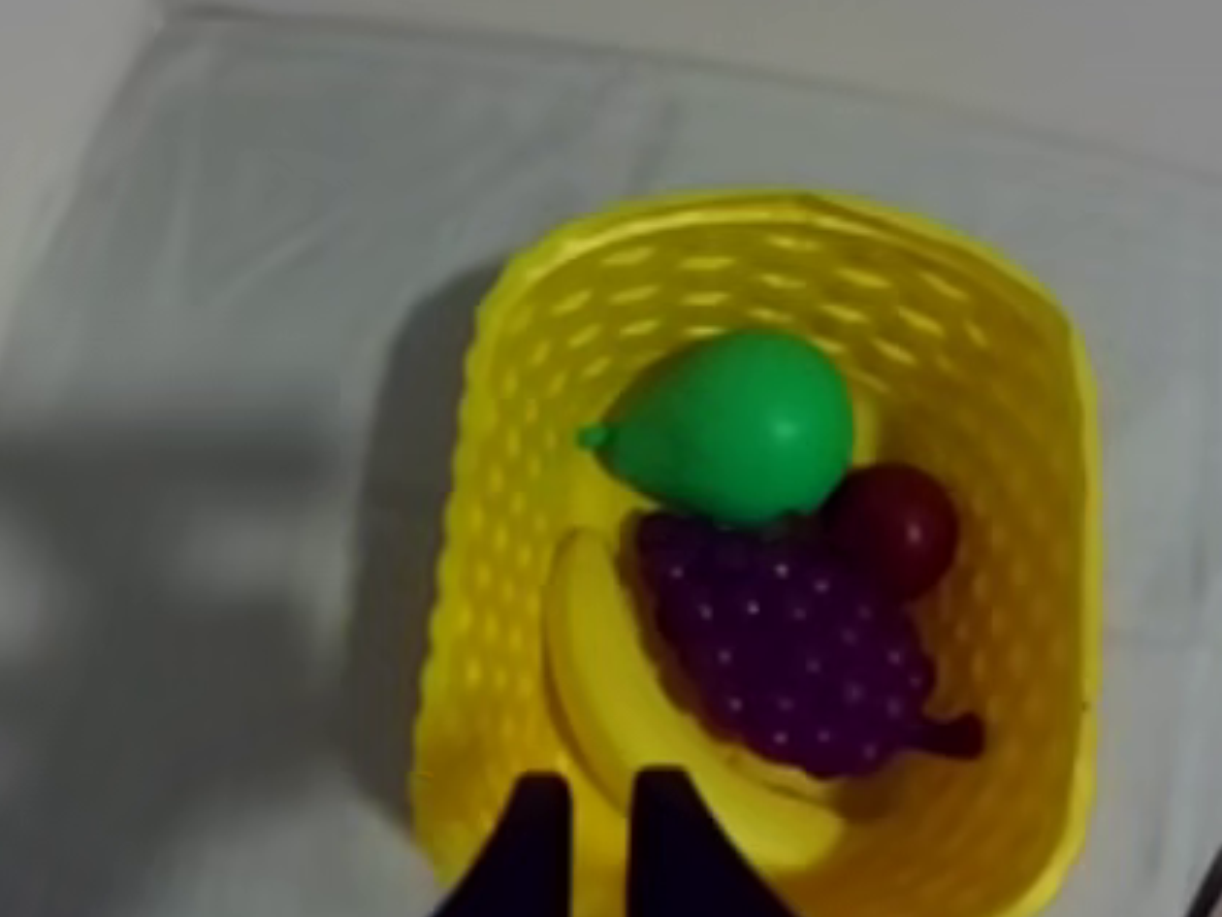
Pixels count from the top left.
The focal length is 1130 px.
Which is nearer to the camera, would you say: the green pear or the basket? basket
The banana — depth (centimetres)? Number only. 38.0
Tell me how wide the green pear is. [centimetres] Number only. 7.7
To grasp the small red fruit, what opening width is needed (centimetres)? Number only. 4.8
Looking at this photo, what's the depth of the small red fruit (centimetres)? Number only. 37.3
